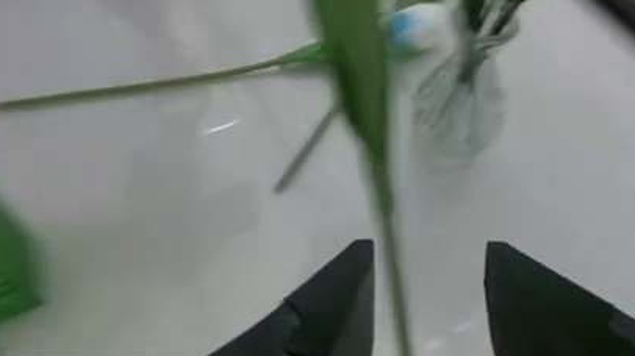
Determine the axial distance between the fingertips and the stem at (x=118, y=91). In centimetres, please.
Approximately 26.4 cm.
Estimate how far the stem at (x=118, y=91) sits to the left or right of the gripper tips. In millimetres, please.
Left: 205 mm.
